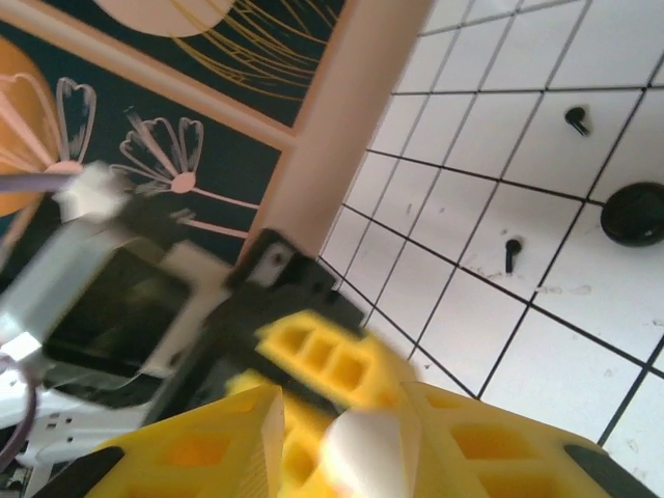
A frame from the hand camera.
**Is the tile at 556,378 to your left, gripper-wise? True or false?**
false

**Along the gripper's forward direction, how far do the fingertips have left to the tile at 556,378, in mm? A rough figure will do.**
approx. 177 mm

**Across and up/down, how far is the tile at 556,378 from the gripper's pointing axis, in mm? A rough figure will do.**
176 mm right, 160 mm down

